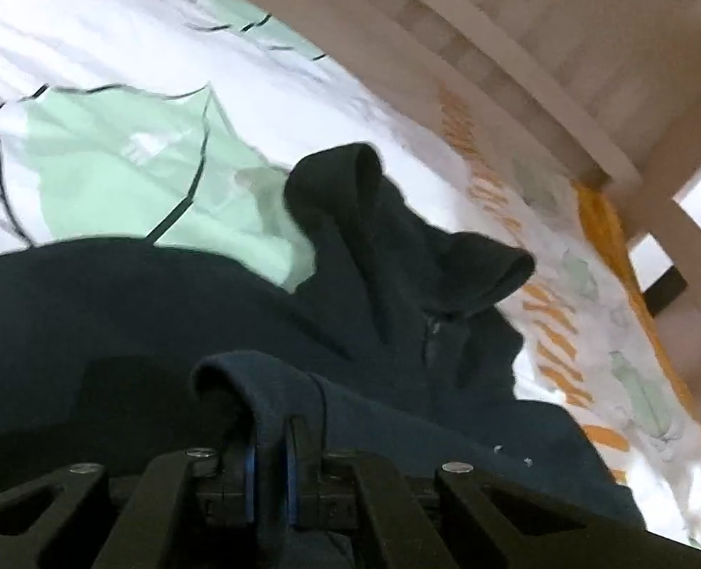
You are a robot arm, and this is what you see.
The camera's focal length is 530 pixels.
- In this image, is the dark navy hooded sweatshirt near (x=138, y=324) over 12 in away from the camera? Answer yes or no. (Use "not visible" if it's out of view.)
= no
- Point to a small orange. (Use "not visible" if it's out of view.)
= not visible
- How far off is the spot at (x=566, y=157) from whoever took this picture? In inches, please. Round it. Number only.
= 45
